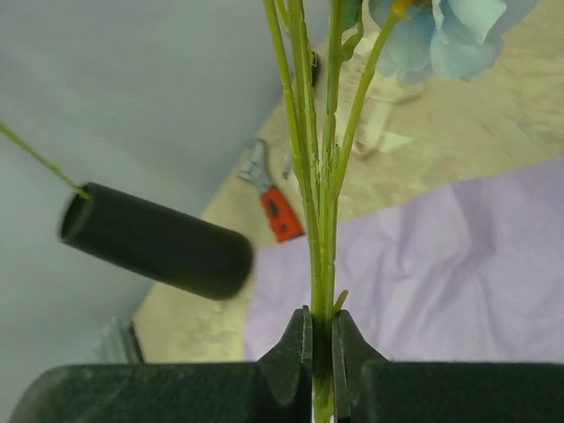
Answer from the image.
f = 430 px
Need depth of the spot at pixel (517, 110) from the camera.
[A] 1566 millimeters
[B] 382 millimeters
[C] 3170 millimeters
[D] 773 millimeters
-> [B] 382 millimeters
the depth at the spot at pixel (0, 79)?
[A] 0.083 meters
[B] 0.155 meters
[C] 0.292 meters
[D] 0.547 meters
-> [D] 0.547 meters
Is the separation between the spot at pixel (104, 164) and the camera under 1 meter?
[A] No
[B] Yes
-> [B] Yes
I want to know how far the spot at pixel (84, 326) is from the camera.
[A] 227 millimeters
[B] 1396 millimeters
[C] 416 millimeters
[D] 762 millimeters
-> [D] 762 millimeters
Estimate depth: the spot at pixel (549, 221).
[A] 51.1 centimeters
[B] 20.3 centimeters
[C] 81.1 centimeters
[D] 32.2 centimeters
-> [D] 32.2 centimeters
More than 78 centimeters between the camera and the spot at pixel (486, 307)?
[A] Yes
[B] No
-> [B] No
